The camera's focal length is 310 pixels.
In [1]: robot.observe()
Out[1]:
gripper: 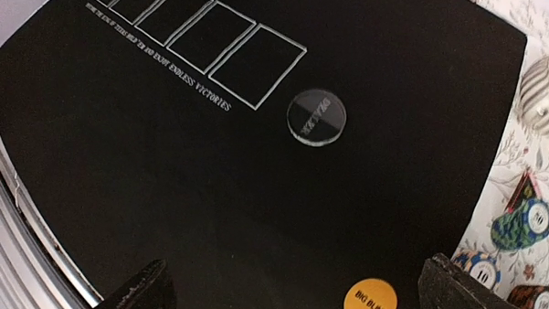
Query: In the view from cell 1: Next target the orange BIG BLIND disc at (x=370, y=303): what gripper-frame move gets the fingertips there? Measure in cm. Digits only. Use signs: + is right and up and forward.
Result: +6.7, -16.2, +8.2
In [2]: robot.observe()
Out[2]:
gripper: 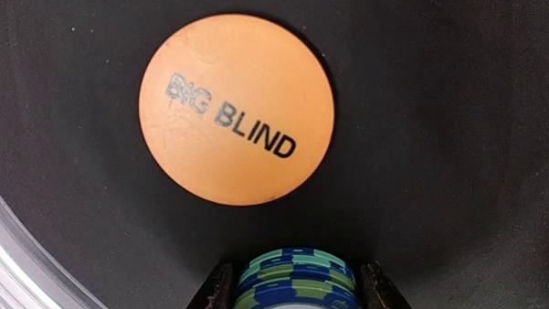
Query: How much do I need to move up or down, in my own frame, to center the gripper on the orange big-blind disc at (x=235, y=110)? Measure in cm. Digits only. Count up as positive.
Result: +5.7
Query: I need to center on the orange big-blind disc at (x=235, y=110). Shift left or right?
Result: left
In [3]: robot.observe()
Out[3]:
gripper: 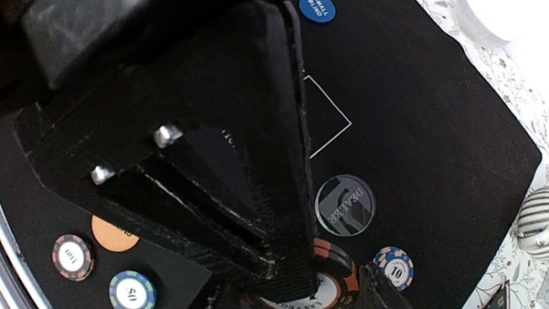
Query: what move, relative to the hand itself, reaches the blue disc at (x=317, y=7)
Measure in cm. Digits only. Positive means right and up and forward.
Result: +3.0, +5.4, +33.9
